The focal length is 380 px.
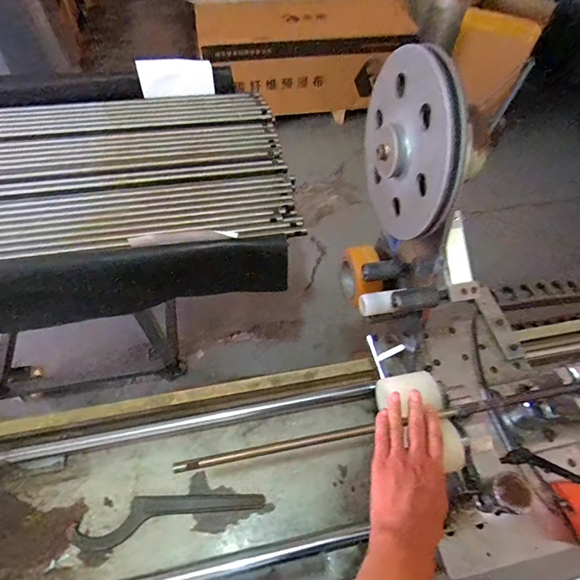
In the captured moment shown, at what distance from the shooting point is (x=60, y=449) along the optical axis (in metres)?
0.70

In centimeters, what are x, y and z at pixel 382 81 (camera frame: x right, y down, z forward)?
(12.6, -28.5, 52.1)

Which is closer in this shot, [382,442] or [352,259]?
[382,442]

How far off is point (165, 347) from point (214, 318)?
0.991ft

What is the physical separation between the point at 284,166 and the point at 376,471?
785 millimetres

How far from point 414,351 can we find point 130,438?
567mm

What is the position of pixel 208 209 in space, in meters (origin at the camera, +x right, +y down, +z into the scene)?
(-0.202, -0.200, 0.951)

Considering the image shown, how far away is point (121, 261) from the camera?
0.90 meters

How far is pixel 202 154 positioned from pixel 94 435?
30.04 inches

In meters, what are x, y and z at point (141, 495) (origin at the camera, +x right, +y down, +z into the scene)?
(-0.266, 0.368, 0.686)

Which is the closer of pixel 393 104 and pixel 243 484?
pixel 393 104

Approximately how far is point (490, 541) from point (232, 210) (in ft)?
2.67

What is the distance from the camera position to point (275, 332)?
1.71 meters

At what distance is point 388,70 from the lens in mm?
502

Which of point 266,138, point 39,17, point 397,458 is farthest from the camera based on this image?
point 39,17

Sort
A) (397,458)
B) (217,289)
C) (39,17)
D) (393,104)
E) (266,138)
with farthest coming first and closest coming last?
(39,17), (266,138), (217,289), (393,104), (397,458)

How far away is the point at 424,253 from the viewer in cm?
60.5

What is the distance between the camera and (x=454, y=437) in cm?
51.7

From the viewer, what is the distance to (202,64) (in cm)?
116.0

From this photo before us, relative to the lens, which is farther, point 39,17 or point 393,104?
point 39,17

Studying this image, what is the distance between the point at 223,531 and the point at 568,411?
596mm

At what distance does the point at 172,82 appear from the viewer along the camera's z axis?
1.17 m

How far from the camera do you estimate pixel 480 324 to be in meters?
0.80
